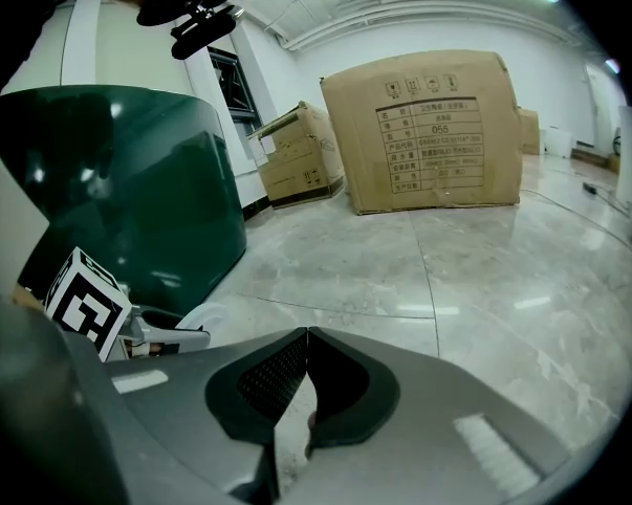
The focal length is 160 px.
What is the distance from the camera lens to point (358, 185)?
1.543 ft

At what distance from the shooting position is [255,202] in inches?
47.34

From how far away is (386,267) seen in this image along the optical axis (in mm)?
287

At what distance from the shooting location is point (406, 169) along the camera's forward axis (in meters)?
0.39

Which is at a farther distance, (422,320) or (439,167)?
(439,167)

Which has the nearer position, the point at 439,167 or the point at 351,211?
the point at 439,167

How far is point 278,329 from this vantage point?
236mm

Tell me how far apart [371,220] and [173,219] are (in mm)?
532

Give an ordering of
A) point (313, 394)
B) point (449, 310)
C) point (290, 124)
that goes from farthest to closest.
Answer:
point (290, 124) > point (449, 310) > point (313, 394)

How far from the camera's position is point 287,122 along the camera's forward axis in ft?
2.27

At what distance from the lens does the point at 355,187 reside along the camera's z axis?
0.48 m

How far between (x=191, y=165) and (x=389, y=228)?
539mm

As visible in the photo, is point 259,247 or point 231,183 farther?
point 259,247

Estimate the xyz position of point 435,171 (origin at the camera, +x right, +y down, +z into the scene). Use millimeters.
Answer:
(331, -223, 356)

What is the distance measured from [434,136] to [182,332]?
2.068 ft

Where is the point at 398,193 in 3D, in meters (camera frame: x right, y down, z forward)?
(0.251, -0.178, 0.438)

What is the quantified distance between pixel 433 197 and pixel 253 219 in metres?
1.03

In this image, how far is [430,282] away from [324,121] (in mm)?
1027

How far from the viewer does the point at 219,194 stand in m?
0.41

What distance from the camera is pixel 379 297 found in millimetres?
236

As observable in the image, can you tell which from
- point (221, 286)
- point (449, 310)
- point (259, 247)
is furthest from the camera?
point (259, 247)

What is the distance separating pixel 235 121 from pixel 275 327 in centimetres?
210.2

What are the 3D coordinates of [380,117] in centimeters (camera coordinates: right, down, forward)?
(17.5, -35.3, 33.2)
